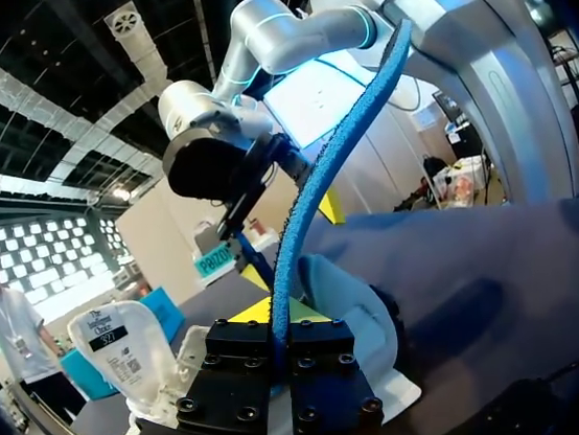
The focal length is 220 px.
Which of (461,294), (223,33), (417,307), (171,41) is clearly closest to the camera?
(461,294)

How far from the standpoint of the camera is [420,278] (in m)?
0.21

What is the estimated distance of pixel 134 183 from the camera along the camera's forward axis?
5.86 meters

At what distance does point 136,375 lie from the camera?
0.10 meters

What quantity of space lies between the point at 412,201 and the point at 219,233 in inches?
103.87

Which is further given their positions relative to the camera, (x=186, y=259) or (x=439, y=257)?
(x=186, y=259)

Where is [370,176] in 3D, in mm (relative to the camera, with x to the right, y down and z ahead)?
(901, -454, 2311)

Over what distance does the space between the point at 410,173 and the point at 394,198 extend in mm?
397

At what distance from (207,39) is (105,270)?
259.97 inches

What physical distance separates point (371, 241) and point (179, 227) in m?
2.35

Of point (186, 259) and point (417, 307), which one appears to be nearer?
point (417, 307)

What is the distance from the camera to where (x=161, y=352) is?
12.4cm

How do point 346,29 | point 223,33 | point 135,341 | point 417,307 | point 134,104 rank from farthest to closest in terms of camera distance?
point 134,104
point 223,33
point 346,29
point 417,307
point 135,341

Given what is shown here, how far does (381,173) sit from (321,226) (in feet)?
6.21

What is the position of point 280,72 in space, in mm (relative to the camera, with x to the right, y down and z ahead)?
(-15, -286, 370)

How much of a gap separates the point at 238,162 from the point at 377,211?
7.808 ft

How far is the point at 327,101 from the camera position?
67.12 inches

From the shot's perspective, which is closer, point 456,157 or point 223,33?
point 456,157

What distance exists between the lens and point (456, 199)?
5.309 feet

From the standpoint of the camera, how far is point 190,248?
231.6 centimetres

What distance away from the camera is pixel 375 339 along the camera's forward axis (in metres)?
0.10

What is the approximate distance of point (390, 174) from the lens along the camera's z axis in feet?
7.68

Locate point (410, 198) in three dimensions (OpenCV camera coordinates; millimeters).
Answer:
(1457, -227, 2377)
